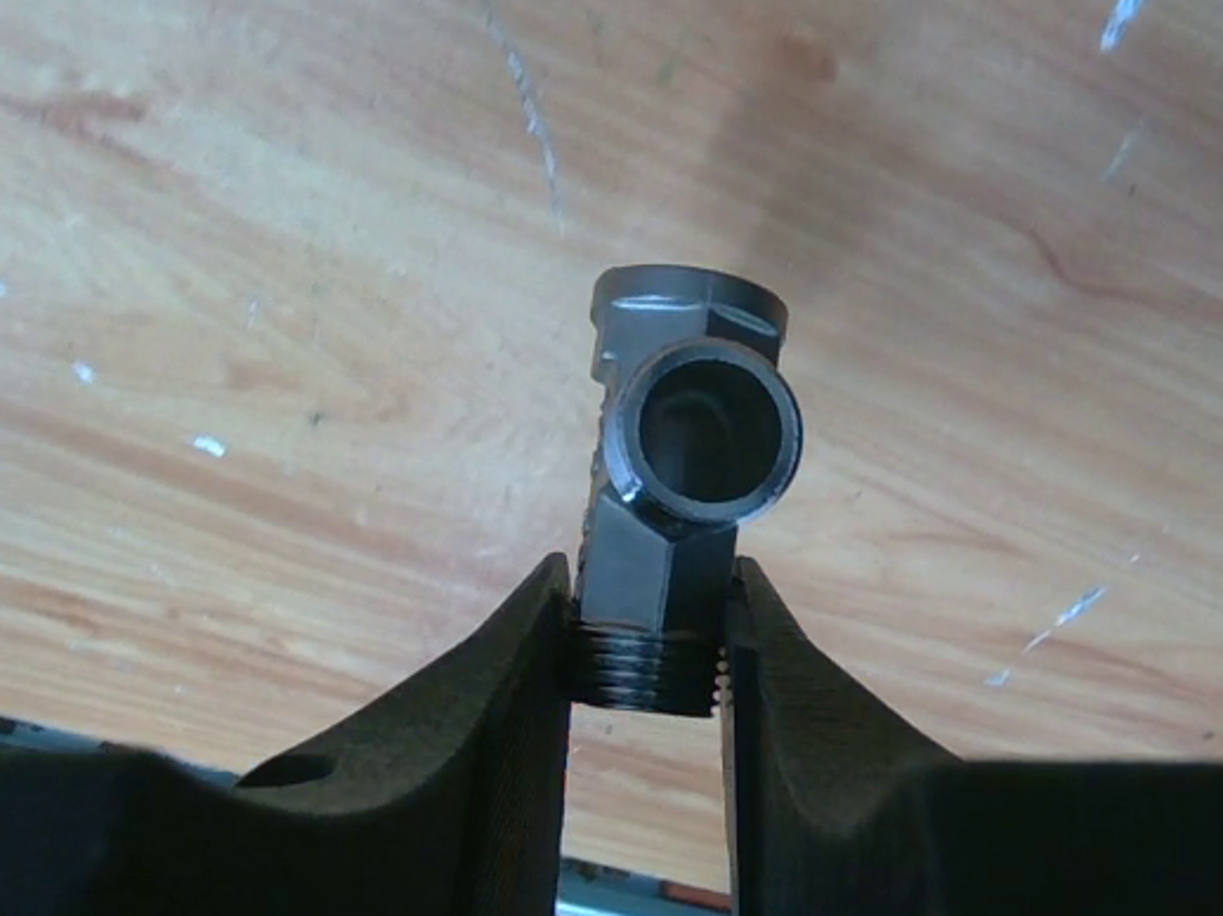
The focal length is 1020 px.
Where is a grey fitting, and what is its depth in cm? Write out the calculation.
Location: (700, 416)
Endpoints: (673, 711), (704, 270)
Apparent size = √((704 - 673)² + (711 - 270)²) = 442 px
Actual size ≈ 5.3 cm
Distance = focal length · actual size / apparent size = 1020 · 5.3 / 442 = 12.2 cm
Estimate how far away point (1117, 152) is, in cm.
15.5
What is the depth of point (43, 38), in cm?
14.9
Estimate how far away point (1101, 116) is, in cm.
15.1
